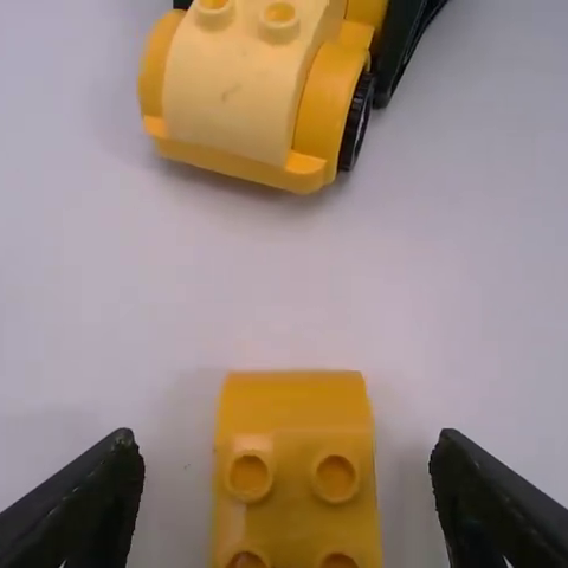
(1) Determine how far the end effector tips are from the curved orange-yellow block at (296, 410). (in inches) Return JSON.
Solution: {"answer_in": 0.4}
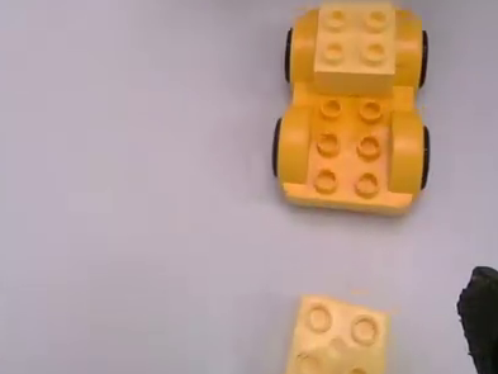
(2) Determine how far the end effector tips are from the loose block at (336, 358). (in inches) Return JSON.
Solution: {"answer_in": 3.8}
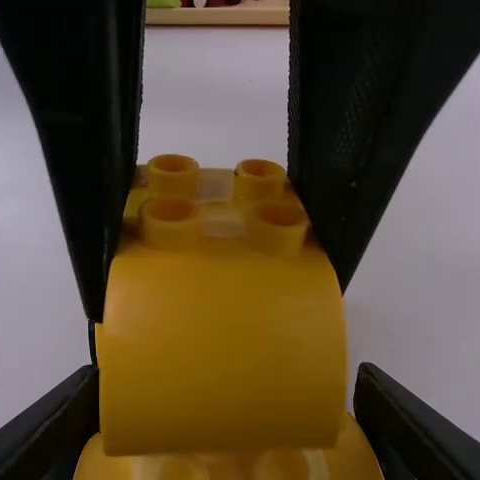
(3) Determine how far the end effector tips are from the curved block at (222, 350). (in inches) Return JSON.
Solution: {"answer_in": 1.9}
